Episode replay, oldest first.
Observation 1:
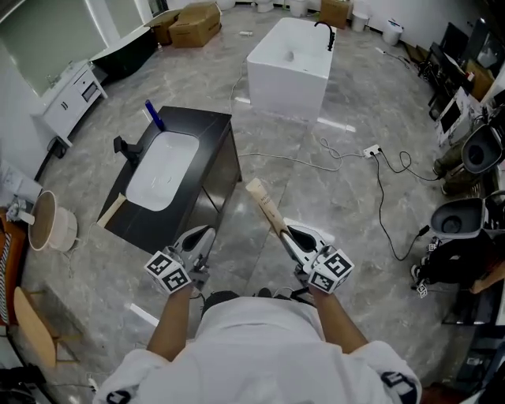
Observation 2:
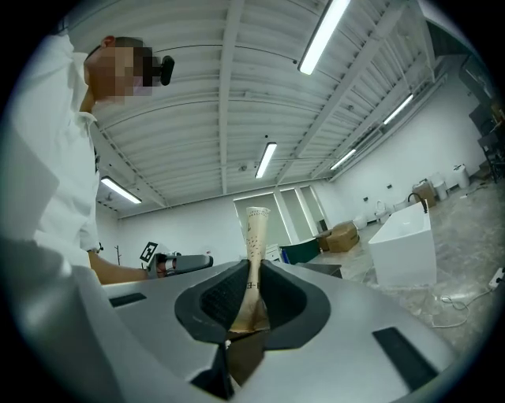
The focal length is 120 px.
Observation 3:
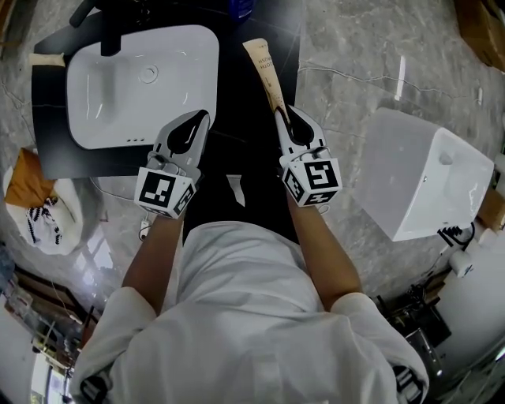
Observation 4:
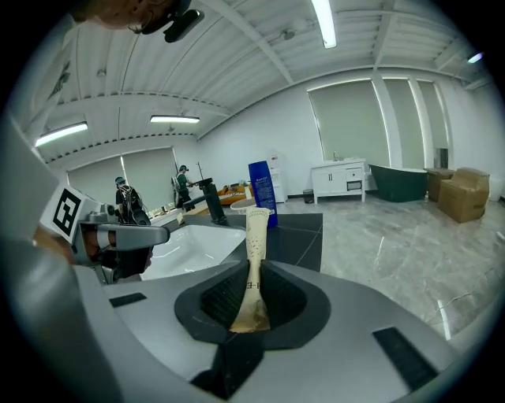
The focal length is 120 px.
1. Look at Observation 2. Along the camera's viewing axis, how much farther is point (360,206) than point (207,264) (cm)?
380 centimetres
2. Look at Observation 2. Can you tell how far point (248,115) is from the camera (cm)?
171 centimetres
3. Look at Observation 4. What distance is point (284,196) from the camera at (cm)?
297 centimetres
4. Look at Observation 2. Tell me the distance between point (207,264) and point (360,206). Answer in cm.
592 centimetres
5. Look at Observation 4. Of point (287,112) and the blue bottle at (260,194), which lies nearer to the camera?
The blue bottle at (260,194)
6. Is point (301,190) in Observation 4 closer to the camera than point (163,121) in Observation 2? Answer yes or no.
No
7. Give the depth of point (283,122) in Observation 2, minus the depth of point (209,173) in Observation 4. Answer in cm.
-232 centimetres
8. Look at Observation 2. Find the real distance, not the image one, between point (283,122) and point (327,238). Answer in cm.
319 centimetres
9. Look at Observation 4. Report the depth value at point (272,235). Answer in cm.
30 centimetres
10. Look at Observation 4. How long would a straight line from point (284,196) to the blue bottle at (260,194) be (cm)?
277 centimetres
